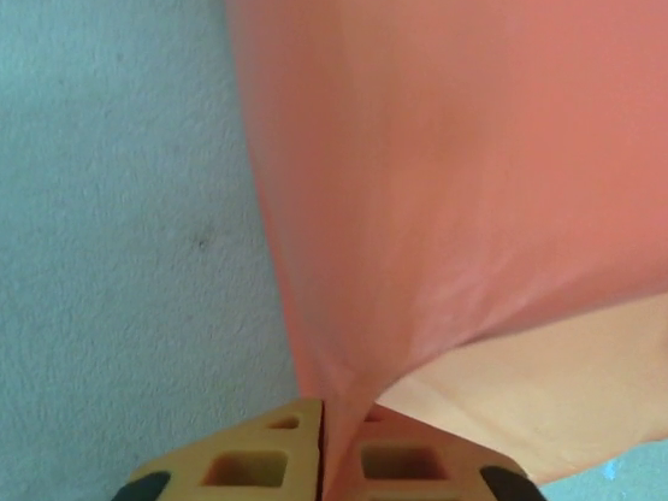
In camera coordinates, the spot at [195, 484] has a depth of 6.1 cm.
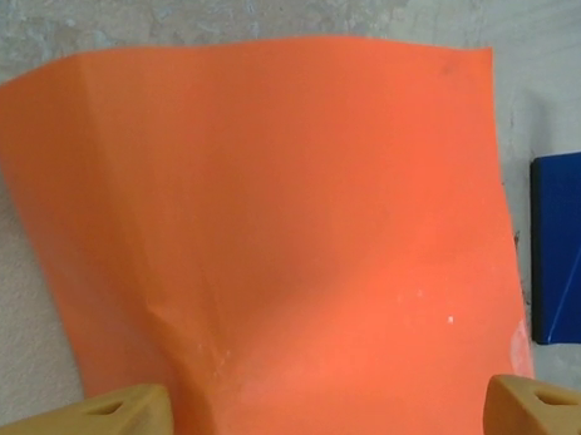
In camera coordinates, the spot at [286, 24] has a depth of 21.1 cm.
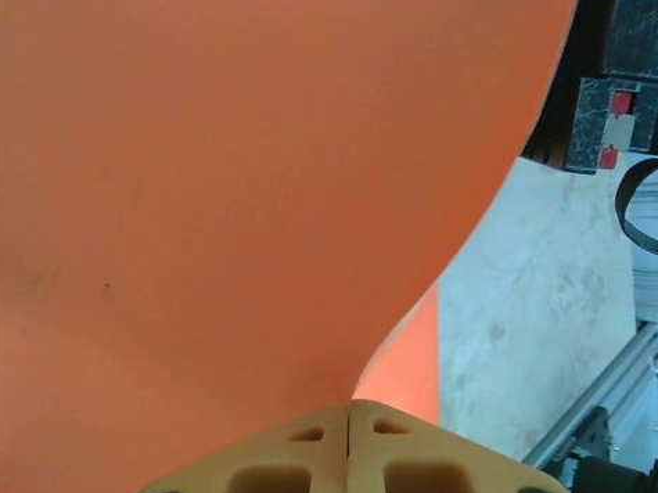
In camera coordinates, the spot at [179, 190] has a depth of 14.3 cm.
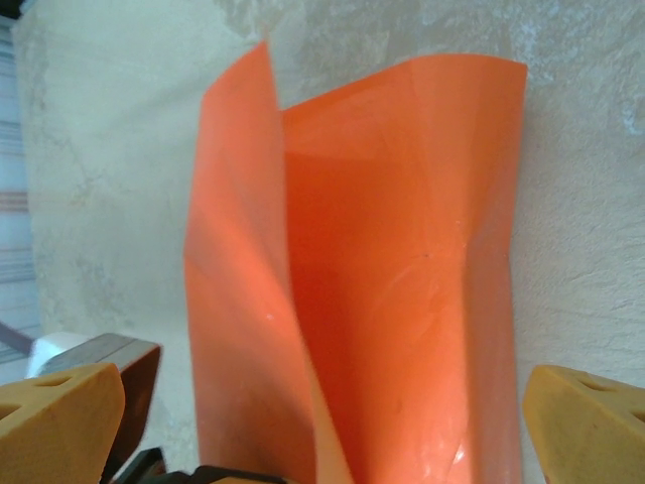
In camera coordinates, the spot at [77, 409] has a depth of 7.9 cm.
